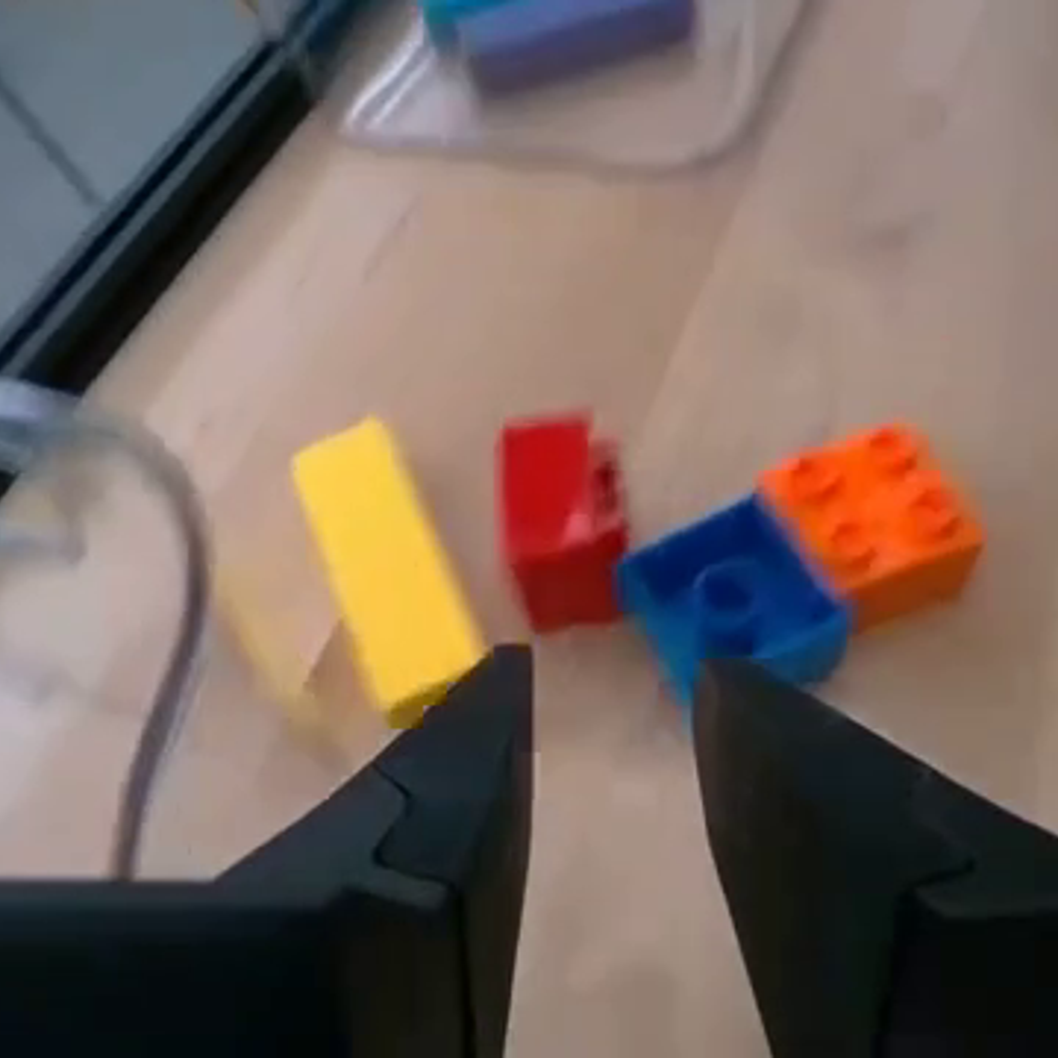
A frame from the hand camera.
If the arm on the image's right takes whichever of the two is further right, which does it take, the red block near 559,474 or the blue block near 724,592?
The blue block
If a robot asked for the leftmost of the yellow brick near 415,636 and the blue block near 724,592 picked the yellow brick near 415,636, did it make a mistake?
No
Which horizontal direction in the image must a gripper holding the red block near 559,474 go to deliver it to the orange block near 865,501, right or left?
Right
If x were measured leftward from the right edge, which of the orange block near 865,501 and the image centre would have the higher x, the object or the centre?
The centre
